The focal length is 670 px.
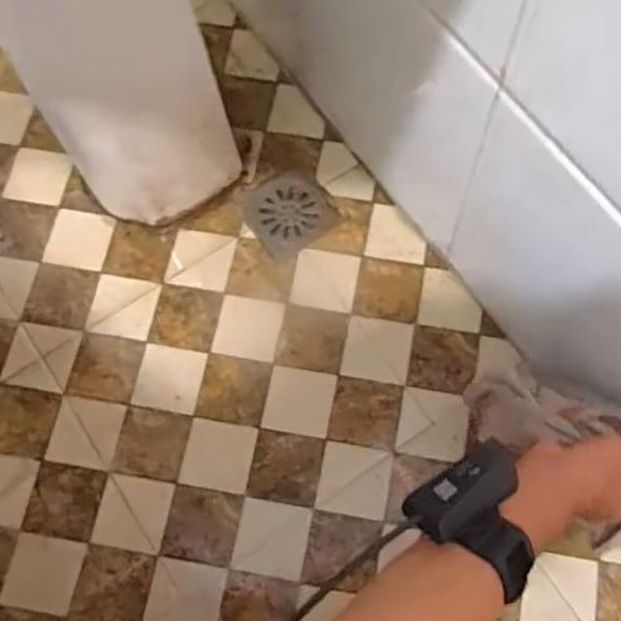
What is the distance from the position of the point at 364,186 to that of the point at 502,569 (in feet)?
1.700

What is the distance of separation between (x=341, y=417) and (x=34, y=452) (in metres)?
0.321

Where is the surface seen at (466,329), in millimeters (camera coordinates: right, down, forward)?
(171, 20, 723)

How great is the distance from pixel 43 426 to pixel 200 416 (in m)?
0.166

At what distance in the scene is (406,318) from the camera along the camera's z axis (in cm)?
72.9

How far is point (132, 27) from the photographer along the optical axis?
0.605 metres

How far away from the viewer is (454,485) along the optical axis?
0.380 m

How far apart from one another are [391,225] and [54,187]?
401 millimetres

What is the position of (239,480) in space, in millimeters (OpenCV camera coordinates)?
(-72, 173, 673)

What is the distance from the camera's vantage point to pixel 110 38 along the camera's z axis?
1.985 ft

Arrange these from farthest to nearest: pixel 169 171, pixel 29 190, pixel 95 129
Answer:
pixel 29 190
pixel 169 171
pixel 95 129

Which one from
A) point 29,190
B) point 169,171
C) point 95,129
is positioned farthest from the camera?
point 29,190

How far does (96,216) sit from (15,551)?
1.235 feet

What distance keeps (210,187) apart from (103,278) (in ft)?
0.516

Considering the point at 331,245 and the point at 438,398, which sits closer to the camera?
the point at 438,398

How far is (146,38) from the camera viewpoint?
0.613 meters

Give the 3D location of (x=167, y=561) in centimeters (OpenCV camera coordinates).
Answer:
(-14.1, 24.9, 65.3)

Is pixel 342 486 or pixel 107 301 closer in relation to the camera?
pixel 342 486

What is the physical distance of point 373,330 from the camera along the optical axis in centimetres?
72.5

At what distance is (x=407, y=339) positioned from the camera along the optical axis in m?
0.718

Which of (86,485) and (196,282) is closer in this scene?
(86,485)

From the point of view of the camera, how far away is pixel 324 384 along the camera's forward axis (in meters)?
0.768

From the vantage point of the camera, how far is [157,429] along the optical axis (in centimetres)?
70.2
